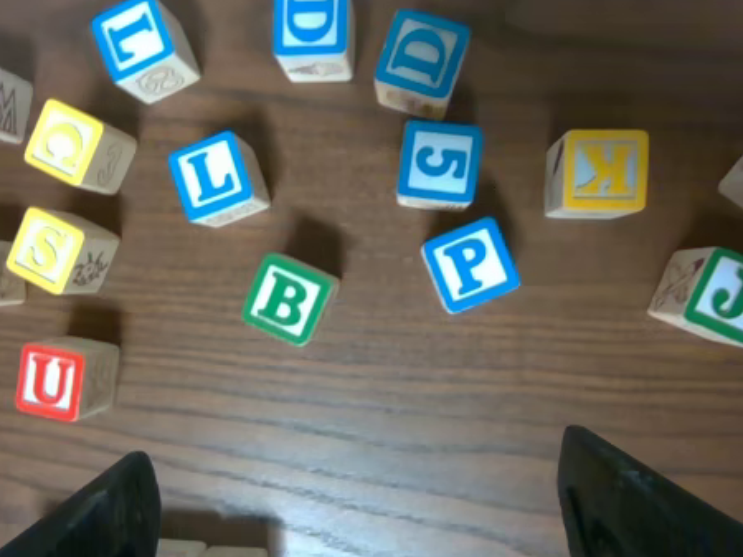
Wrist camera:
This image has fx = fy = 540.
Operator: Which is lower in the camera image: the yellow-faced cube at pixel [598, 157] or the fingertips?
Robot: In the camera image, the fingertips appear lower than the yellow-faced cube at pixel [598, 157].
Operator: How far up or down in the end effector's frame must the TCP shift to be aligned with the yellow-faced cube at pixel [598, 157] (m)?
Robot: The gripper should go 0.033 m up.
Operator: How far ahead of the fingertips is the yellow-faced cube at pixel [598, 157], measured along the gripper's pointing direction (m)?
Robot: About 0.134 m, forward only.
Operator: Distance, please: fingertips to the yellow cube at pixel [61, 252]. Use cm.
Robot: About 19.0 cm straight-line.
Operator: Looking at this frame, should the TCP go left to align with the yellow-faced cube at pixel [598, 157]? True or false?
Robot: false
